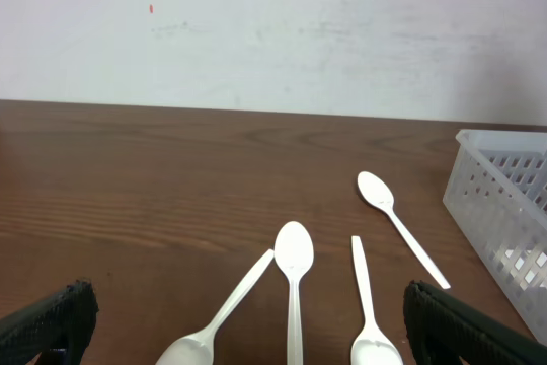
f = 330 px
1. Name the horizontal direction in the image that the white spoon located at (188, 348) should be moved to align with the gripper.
right
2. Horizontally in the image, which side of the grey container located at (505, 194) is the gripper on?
left
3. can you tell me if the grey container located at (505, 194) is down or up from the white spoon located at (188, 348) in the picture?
up
